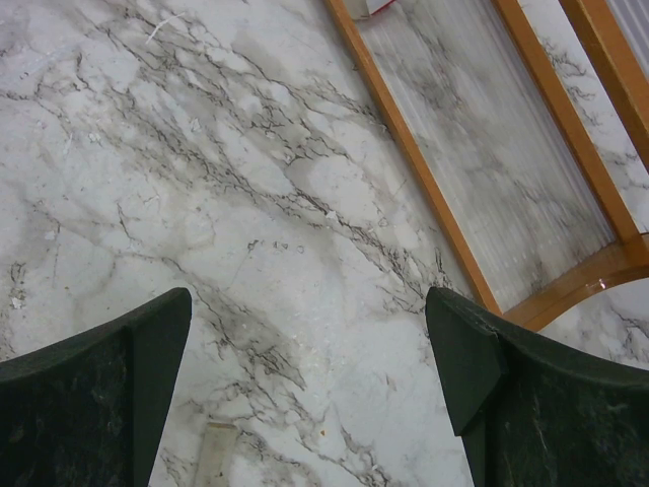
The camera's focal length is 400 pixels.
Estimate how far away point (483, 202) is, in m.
0.353
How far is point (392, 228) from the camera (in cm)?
32.5
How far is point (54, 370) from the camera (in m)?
0.074
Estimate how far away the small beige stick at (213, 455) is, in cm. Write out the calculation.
Actual size ≈ 2.0 cm
Endpoints: (199, 452), (230, 459)
Size in pixels = √((230 − 199)² + (459 − 452)²) = 32 px
Distance from the camera = focal length × actual size / size in pixels = 400 × 2.0 / 32 = 25.0 cm
